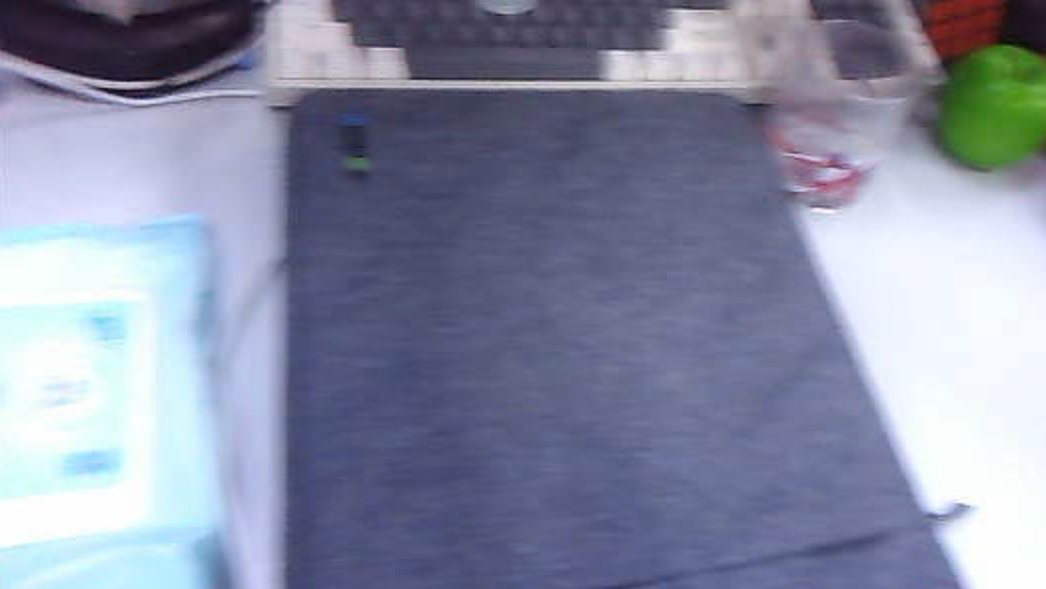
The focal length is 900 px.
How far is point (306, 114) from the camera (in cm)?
49.7
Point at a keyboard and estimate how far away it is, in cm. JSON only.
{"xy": [370, 8], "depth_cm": 54.2}
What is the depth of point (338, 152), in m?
0.483
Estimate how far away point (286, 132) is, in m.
0.486
